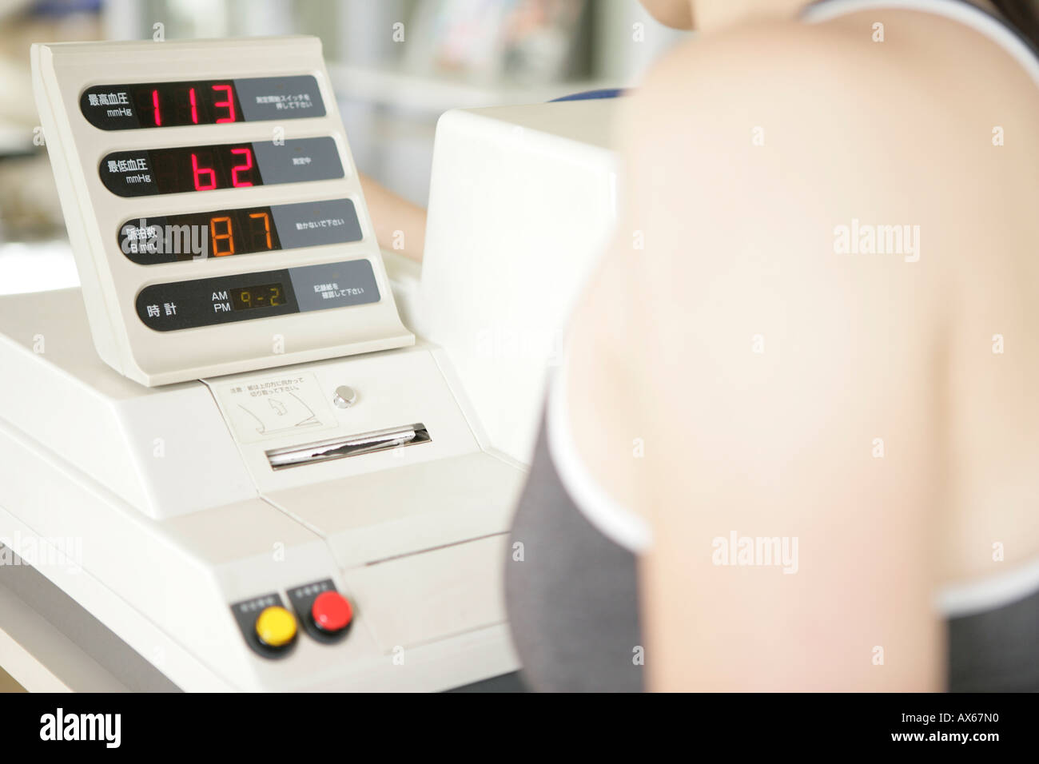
Q: Tell me the distance between the camera and the black display screen at (x=238, y=232). Reply in plain English.
A: Somewhere near 1035 mm.
Q: how far is the paper dispensing slot at (x=347, y=446) from the black display screen at (x=238, y=232) in real life
Reply in plain English.
A: Just about 148 mm.
Q: Along its longest axis, how long is the digital display panel at (x=256, y=294)? Reply in plain English.
A: That's around 142 mm.
